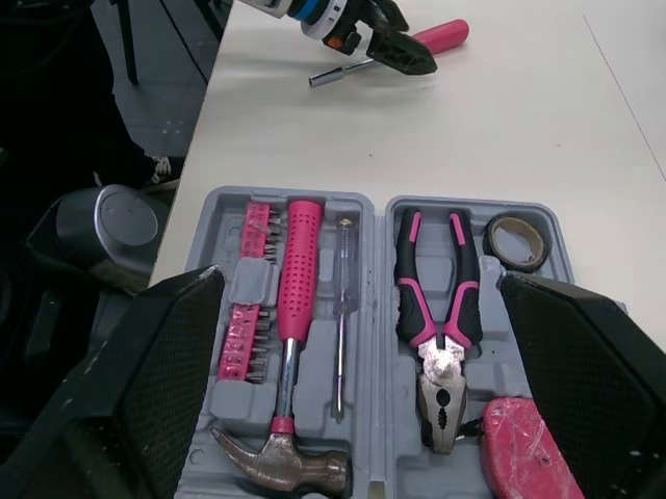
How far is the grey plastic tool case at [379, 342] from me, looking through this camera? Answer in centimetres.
about 23 centimetres
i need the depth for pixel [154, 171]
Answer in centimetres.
about 113 centimetres
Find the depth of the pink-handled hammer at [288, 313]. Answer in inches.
about 9 inches
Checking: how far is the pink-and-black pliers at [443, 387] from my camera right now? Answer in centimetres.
about 22 centimetres
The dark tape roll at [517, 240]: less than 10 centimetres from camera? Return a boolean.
false
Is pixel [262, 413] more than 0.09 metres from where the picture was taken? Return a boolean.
true
